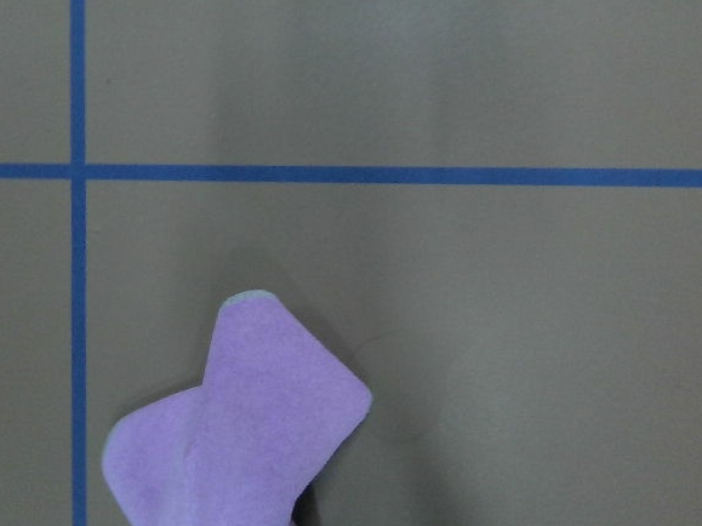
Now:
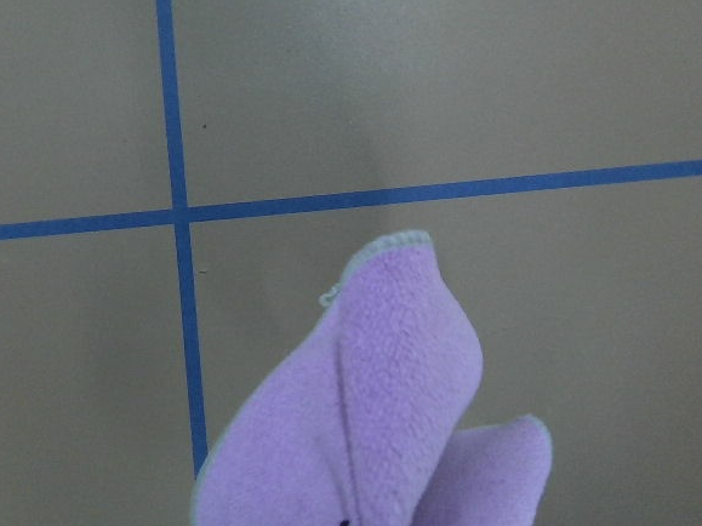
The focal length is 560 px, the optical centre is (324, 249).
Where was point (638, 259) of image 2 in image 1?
[651, 260]
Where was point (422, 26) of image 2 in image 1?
out of view
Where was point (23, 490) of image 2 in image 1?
out of view
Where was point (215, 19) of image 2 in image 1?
out of view
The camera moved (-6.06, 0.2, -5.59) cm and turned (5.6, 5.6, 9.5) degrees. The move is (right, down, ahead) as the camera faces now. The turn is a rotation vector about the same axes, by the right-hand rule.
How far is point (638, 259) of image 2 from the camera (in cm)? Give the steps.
In image 1: (651, 260)
Lens distortion: small
With the camera's turn undone = (651, 260) rotated by (-5.6, -5.6, -9.5) degrees = (584, 266)
Parallax in x = 584 - 638 = -54 px
Pixels from centre = 584 - 324 = 260 px
Depth = (focal length * move right - pixels from centre * move ahead) / parallax = (560 * (-6.06) - 260 * (-5.59)) / (-54) = (-3393.6 - (-1453.4)) / (-54) = -1940.2 / (-54) = 35.9 cm
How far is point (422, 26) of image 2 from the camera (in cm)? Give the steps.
In image 1: out of view, so can't triangulate
Estimated depth ≈ 36.5 cm
